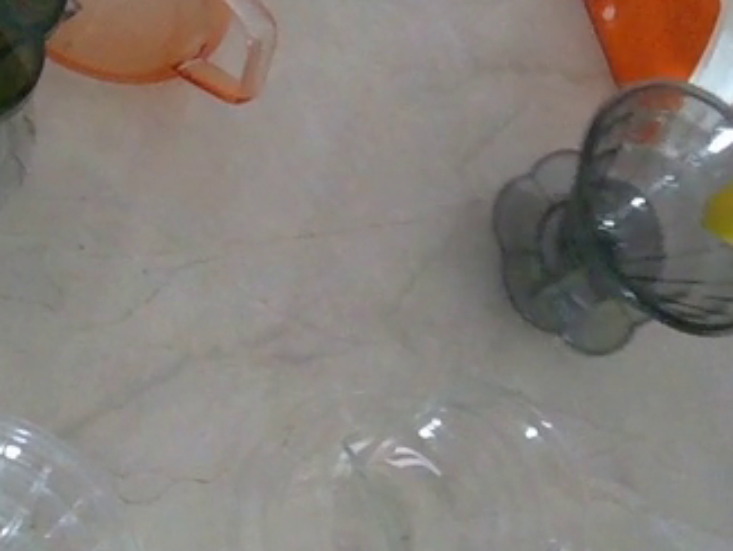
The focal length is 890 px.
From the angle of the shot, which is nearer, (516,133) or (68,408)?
(68,408)

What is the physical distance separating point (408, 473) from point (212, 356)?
0.313 ft

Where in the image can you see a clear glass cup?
(419,522)

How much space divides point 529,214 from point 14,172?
248mm

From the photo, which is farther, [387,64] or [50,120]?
[387,64]

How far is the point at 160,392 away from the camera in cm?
32.3

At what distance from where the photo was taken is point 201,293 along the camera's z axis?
344 mm

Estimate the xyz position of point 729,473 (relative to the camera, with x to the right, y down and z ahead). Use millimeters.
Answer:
(191, 104, 463)

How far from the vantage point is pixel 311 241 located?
378 millimetres

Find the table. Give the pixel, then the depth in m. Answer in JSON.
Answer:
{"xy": [396, 21], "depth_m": 0.447}

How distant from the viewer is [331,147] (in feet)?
1.312

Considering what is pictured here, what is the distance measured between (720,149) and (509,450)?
0.165m

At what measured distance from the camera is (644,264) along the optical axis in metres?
0.405

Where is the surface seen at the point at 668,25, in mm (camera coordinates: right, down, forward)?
(166, -137, 482)

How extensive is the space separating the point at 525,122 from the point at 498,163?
1.43 inches

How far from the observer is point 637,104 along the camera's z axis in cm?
37.7

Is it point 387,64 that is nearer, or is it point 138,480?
point 138,480

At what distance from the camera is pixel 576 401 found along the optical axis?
16.71 inches

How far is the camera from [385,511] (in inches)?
13.94
